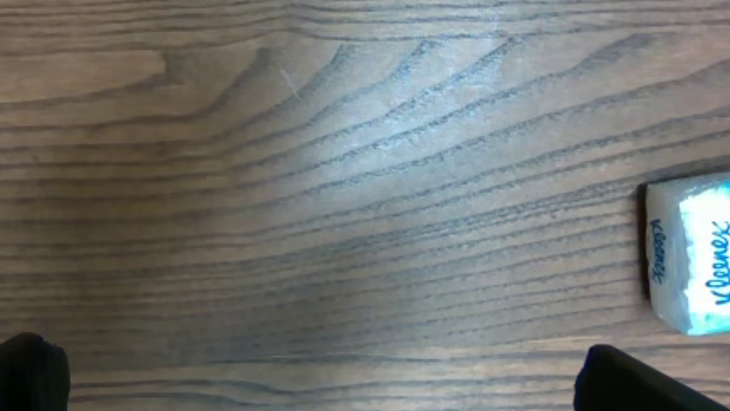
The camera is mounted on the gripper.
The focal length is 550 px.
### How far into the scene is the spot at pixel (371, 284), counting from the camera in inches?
8.5

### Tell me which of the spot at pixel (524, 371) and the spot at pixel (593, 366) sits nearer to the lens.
spot at pixel (593, 366)

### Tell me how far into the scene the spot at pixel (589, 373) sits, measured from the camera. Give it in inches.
3.9

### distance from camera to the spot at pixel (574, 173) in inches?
8.6

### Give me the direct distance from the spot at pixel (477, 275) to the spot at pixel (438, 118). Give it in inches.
2.5

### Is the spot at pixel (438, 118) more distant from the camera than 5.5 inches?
Yes.

